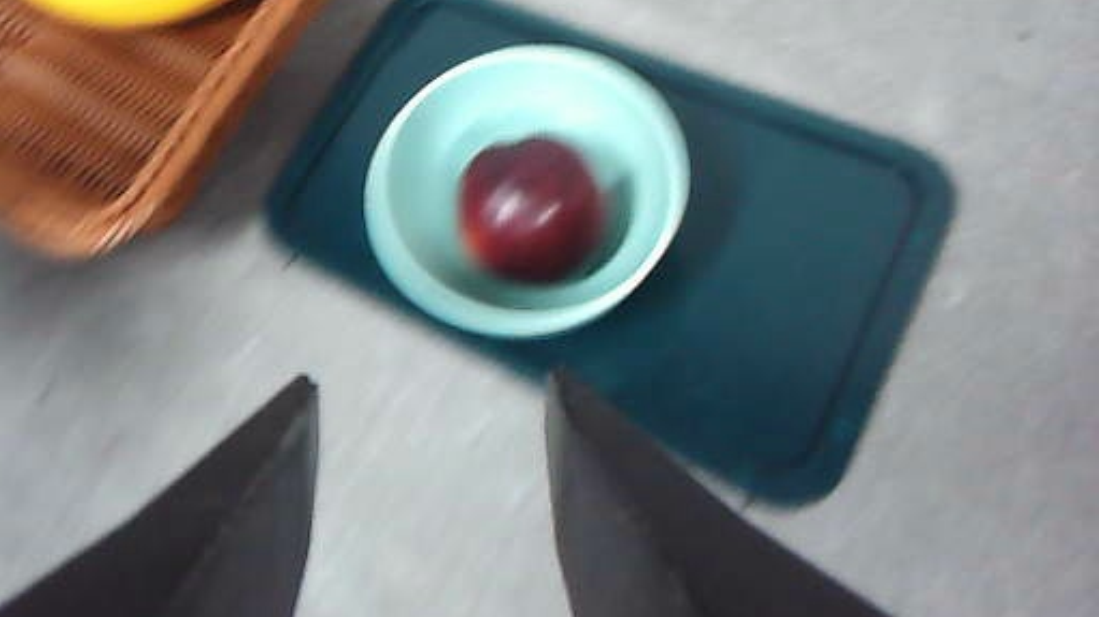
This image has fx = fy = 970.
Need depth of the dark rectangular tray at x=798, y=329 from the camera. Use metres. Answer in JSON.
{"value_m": 0.381}
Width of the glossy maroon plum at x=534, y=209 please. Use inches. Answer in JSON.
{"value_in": 2.2}
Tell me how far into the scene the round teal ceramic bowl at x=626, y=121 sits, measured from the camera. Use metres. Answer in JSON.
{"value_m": 0.388}
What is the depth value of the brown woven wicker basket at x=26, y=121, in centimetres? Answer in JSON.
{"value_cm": 49.1}
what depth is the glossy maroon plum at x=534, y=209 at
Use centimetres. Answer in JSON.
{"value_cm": 36.3}
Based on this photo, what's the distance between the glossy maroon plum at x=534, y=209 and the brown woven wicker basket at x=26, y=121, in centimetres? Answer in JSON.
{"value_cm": 27.7}
